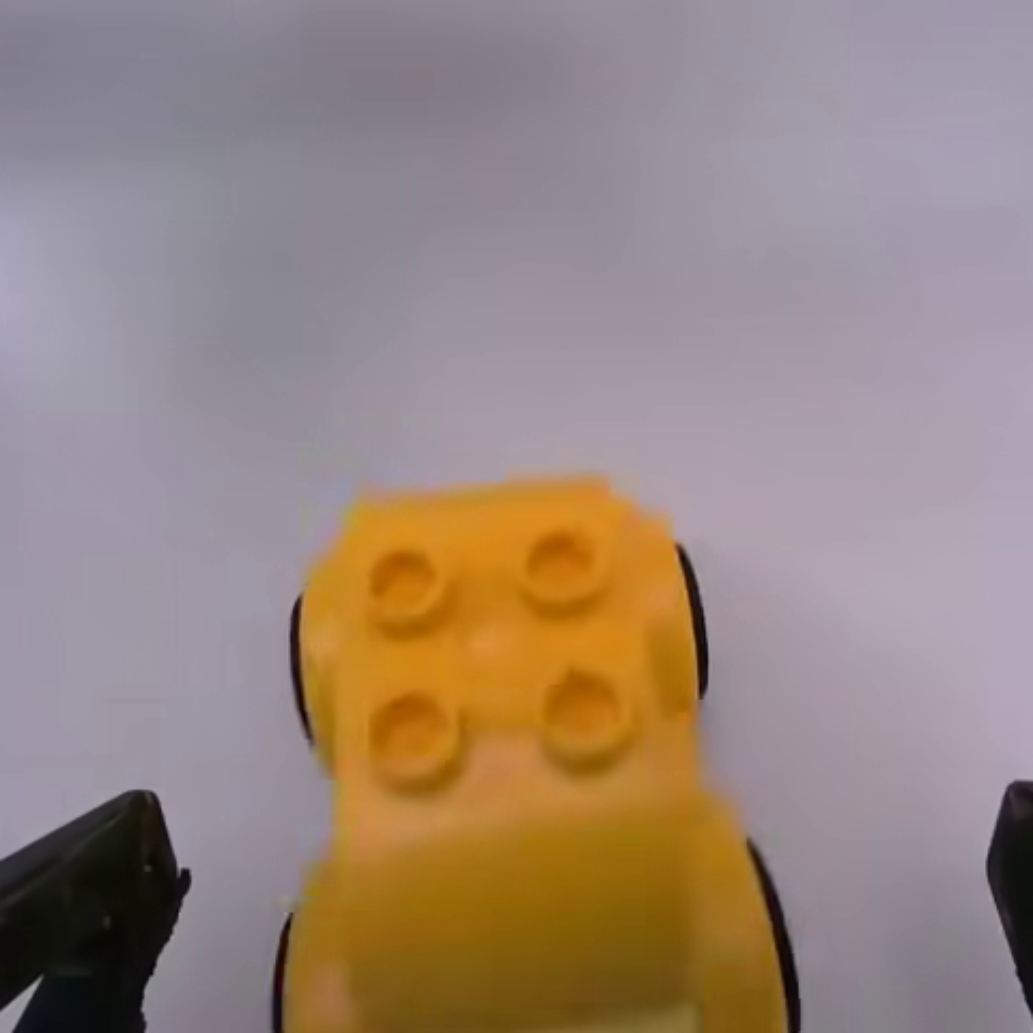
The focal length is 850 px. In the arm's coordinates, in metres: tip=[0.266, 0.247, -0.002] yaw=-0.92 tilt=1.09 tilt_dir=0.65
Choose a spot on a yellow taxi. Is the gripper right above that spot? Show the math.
Yellow taxi: at (513, 670)
Going straight down, the gripper lands at: (583, 836)
Error right in the image ≈ -0.007 m
Error up in the image ≈ 0.011 m
Image right, in the arm's axes = (cos(yaw), sin(yaw)) = (cos(-0.92), sin(-0.92)) = (0.606, -0.796)
Image up, in the arm's axes = (-sin(yaw), cos(yaw)) = (0.796, 0.606)
Move = error right × image right + error up × image up = -0.007 × (0.606, -0.796) + 0.011 × (0.796, 0.606) = (0.005, 0.012) m
New position = tip + move = (0.266, 0.247) + (0.005, 0.012) = (0.271, 0.259) m
Distance to move = √(0.005² + 0.012²) = 0.013 m
Lined up (within 0.02 m)? 0.013 < 0.02, so yes
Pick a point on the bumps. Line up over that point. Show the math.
Bumps: at (414, 739)
Going straight down, the gripper lands at: (583, 836)
Error right in the image ≈ -0.016 m
Error up in the image ≈ 0.004 m
Image right, in the arm's axes = (cos(yaw), sin(yaw)) = (cos(-0.92), sin(-0.92)) = (0.606, -0.796)
Image up, in the arm's axes = (-sin(yaw), cos(yaw)) = (0.796, 0.606)
Move = error right × image right + error up × image up = -0.016 × (0.606, -0.796) + 0.004 × (0.796, 0.606) = (-0.007, 0.015) m
New position = tip + move = (0.266, 0.247) + (-0.007, 0.015) = (0.259, 0.262) m
Distance to move = √((-0.007)² + 0.015²) = 0.017 m
Lined up to begin with (within 0.02 m)? 0.017 < 0.02, so yes
